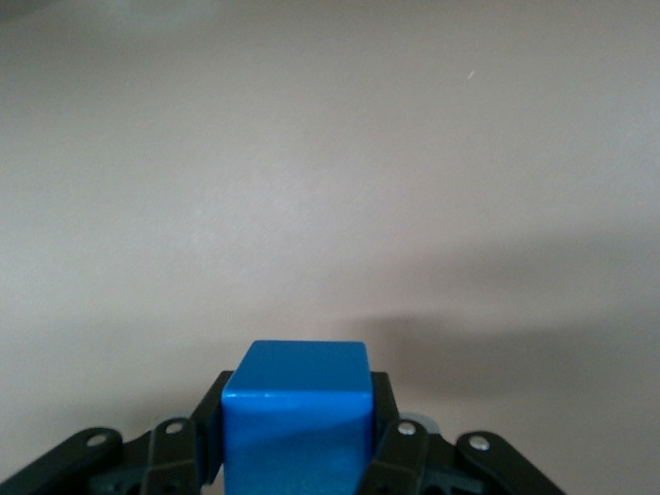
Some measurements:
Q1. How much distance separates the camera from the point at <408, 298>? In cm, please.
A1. From where the picture was taken, the point at <408, 298> is about 26.7 cm away.

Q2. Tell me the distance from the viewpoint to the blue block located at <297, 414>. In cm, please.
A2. The blue block located at <297, 414> lies at roughly 11.9 cm from the camera.

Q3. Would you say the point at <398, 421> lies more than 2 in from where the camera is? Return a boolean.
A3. true

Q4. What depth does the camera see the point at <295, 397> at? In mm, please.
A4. Relative to the camera, the point at <295, 397> sits at a depth of 119 mm.

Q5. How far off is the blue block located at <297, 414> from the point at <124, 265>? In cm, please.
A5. The point at <124, 265> and the blue block located at <297, 414> are 23.6 cm apart.

